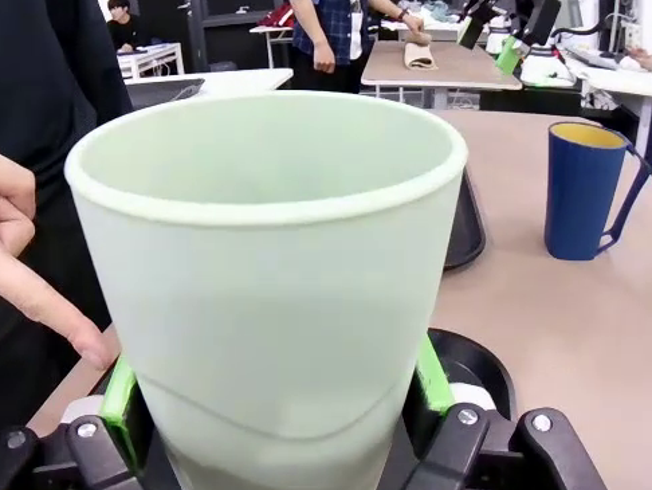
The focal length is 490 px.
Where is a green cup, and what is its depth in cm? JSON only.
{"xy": [263, 259], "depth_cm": 6.8}
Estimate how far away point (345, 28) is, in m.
2.01
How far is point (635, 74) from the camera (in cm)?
168.6
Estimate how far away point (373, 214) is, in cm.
6.9
